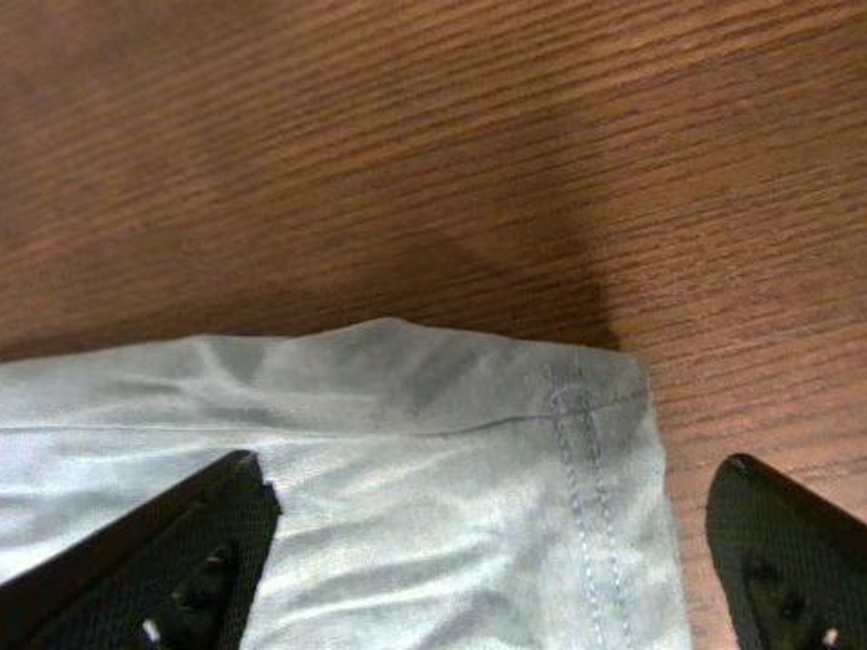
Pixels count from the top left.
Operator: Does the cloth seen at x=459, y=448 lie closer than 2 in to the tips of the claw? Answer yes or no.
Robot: Yes
